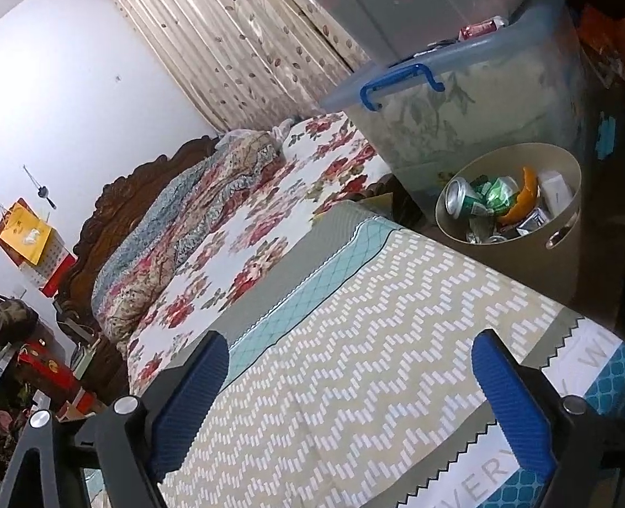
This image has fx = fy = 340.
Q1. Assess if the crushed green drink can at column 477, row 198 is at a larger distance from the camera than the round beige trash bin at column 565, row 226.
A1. yes

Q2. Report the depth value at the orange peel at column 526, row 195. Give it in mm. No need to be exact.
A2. 384 mm

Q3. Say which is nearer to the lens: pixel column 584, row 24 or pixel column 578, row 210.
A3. pixel column 578, row 210

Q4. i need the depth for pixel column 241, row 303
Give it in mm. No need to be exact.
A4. 658 mm

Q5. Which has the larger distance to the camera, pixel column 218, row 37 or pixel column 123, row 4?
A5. pixel column 123, row 4

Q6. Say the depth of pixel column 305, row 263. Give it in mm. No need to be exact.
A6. 602 mm

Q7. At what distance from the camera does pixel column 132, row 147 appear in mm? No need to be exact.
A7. 2203 mm

